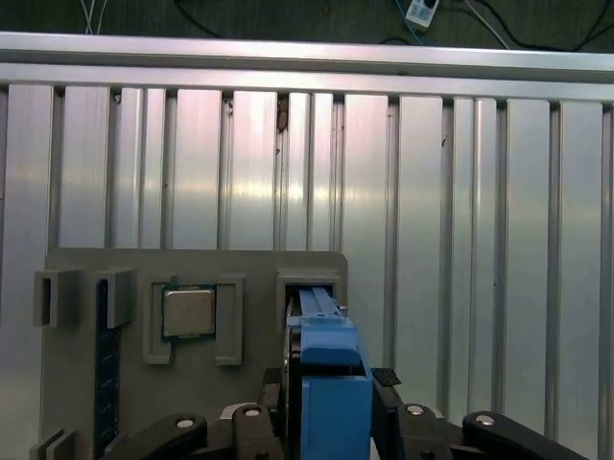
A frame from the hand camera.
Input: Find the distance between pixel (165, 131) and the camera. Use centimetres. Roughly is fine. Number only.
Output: 27
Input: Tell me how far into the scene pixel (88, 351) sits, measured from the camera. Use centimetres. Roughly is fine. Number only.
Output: 26
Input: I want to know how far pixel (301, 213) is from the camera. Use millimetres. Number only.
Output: 273
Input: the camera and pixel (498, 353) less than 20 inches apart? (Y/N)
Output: Y
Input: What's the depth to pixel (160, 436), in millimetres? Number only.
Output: 98
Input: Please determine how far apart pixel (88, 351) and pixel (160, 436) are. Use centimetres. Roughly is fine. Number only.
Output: 20
